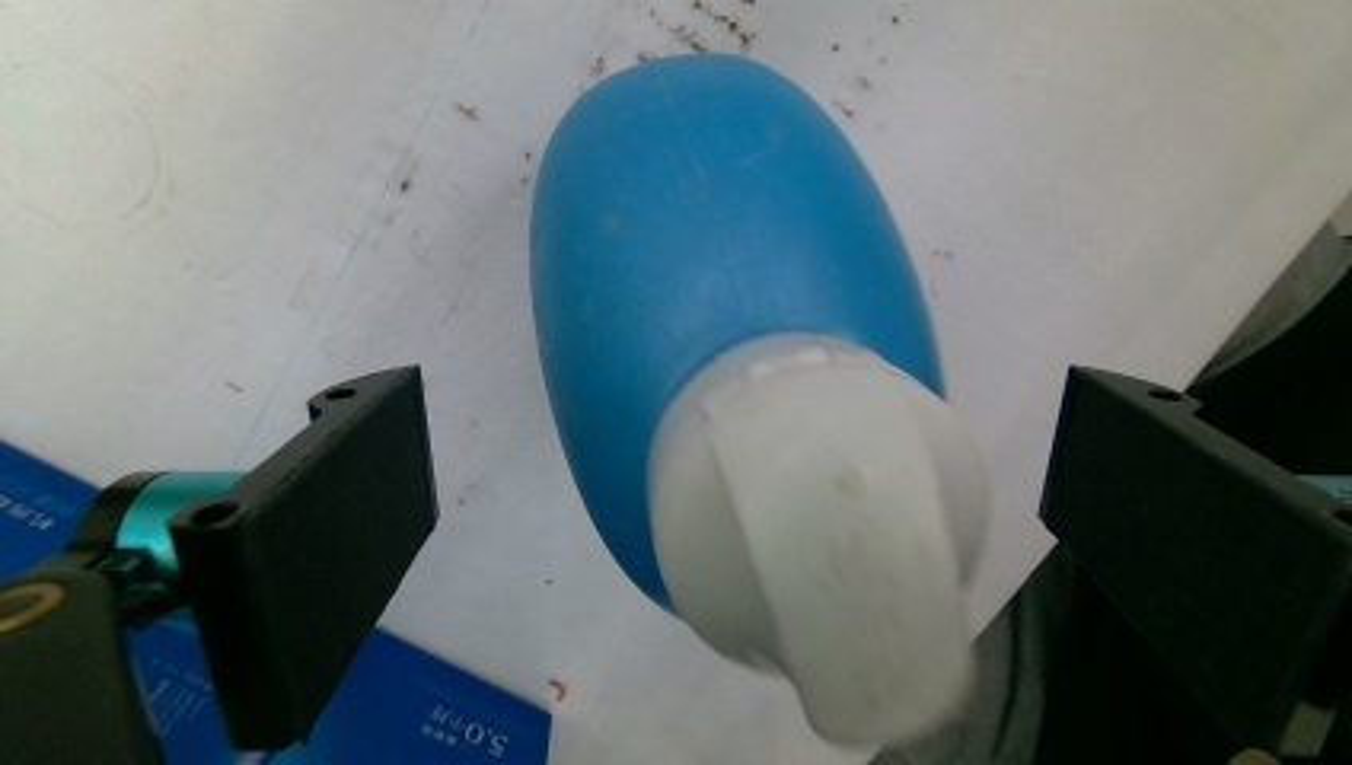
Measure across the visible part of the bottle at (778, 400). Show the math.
True size ~ 4.7 cm
Edge pixels: (576, 473), (933, 345)
Size in the image = sqrt((933 - 576)**2 + (473 - 345)**2) = 379 px
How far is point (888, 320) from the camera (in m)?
0.08
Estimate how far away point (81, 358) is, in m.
0.23
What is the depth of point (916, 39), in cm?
23.6
